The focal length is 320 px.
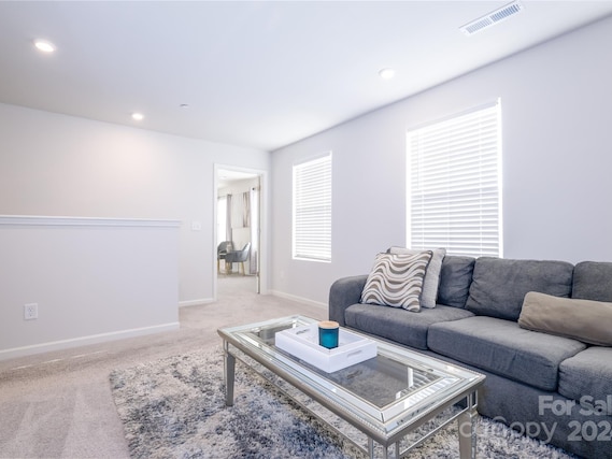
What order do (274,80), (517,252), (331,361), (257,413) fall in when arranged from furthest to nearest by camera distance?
(274,80), (517,252), (257,413), (331,361)

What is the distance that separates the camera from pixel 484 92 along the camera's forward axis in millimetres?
2757

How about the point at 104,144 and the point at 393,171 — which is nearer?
the point at 393,171

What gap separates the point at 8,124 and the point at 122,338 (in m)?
2.73

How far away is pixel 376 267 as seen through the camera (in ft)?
9.00

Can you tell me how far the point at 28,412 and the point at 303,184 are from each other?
12.6ft

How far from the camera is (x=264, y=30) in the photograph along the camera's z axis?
229cm

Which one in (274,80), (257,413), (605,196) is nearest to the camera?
(257,413)

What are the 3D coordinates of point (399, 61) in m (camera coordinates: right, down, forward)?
(0.78, -1.39, 2.67)

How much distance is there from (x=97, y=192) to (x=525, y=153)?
465 centimetres

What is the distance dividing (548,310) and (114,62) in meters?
3.64

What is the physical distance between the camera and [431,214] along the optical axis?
3.15 meters

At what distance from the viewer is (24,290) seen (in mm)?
2763

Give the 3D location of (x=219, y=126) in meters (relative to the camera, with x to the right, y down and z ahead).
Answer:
(-1.15, -1.38, 4.29)

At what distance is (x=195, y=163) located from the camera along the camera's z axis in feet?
15.9

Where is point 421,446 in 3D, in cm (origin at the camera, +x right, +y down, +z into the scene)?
(55, 103, 153)

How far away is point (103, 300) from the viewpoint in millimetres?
3107

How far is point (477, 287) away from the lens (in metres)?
2.40

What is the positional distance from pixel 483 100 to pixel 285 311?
319 cm

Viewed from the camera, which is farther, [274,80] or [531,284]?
[274,80]

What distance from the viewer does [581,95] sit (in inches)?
88.0

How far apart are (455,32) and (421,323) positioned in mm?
2047

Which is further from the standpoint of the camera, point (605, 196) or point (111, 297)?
point (111, 297)
